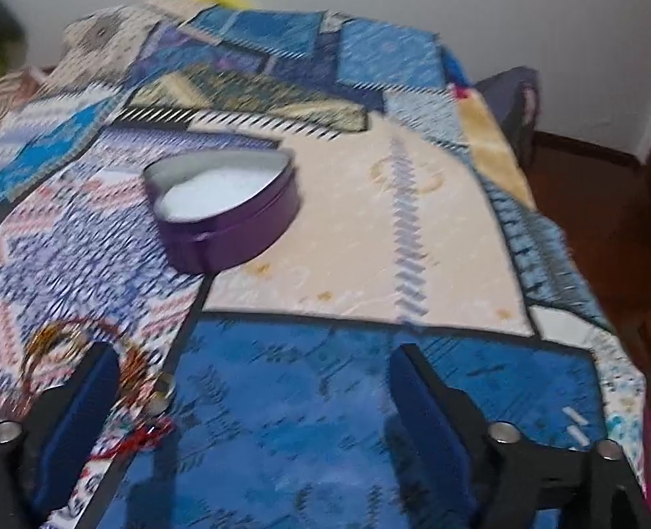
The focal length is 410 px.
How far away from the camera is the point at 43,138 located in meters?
0.307

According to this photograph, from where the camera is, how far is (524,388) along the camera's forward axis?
158mm

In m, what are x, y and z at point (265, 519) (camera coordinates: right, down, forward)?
(-0.016, 0.087, 0.118)

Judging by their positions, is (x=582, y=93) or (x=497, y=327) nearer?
(x=497, y=327)

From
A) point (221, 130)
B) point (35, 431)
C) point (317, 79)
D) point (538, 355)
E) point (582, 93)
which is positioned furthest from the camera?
point (582, 93)

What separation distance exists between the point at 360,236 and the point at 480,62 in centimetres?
151.4

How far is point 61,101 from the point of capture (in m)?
0.511

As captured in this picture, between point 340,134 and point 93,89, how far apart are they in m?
0.411

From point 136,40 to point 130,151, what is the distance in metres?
0.373

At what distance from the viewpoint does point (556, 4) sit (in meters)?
1.168

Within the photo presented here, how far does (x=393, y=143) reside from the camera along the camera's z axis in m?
0.332

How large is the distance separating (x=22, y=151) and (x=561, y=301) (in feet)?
2.163

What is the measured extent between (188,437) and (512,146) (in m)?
1.425

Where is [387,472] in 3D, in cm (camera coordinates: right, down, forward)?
(2.5, 7.3, 13.1)

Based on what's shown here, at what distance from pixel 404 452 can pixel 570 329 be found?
4.74 inches

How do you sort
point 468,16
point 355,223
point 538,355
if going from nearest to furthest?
1. point 538,355
2. point 355,223
3. point 468,16

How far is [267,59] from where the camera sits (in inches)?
26.27

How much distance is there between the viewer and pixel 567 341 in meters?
0.182

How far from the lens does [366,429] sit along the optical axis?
144 mm

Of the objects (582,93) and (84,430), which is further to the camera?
(582,93)

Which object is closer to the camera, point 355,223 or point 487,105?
point 355,223

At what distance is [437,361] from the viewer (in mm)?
166

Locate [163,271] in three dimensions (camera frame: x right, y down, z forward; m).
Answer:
(-0.090, 0.004, 0.215)
